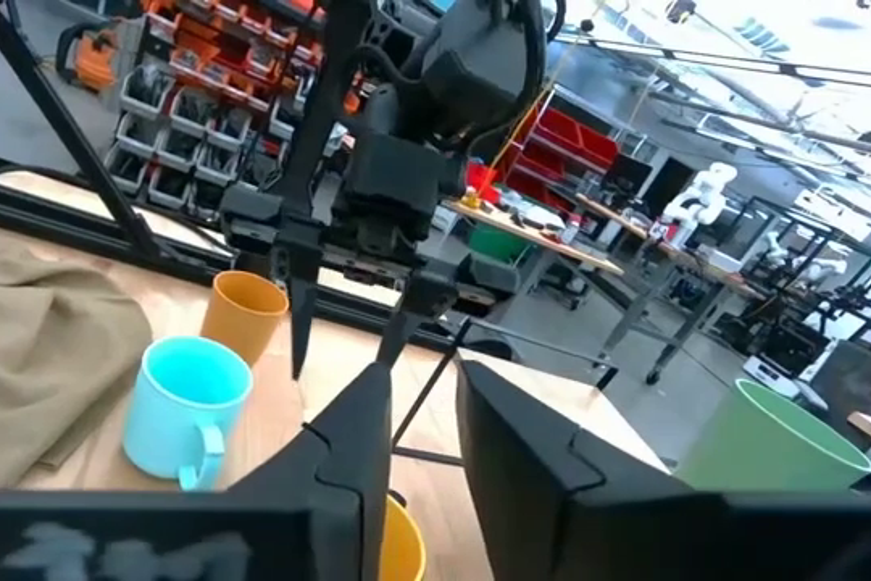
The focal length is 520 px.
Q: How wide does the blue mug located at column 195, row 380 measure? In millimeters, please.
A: 78 millimeters
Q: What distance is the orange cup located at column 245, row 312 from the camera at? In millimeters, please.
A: 496 millimeters
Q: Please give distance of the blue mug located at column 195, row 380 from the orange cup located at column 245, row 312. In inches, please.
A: 3.3 inches
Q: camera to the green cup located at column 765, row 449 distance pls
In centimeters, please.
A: 33.0 centimeters
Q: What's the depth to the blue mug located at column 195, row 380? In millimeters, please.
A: 441 millimeters
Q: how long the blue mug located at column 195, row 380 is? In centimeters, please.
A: 11.4 centimeters
